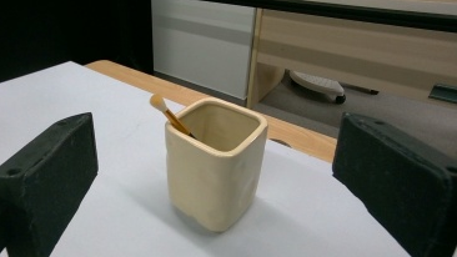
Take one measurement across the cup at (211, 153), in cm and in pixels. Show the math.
Real size ≈ 12.8 cm
Opposite edges: (199, 224), (221, 99)
Apparent size = sqrt((221 - 199)^2 + (224 - 99)^2) = 127 px
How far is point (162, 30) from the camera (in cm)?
180.1
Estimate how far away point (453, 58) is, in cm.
101.0
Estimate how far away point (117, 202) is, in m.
0.306
